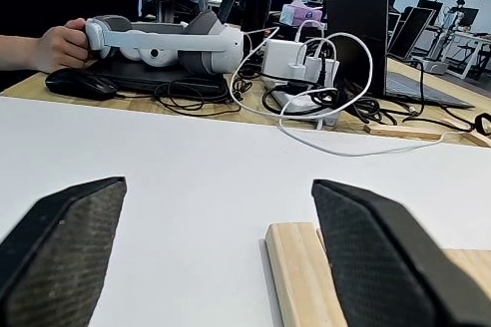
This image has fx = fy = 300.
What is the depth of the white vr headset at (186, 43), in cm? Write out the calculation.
Physical size ≈ 28.2 cm
Edges: (91, 48), (242, 41)
Apparent size = sqrt((242 - 91)^2 + (48 - 41)^2) = 151 px
Distance = focal length * physical size / apparent size = 300 * 28.2 / 151 = 56.0 cm
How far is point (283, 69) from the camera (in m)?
0.579
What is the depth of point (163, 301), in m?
0.196
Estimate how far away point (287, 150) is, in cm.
42.4
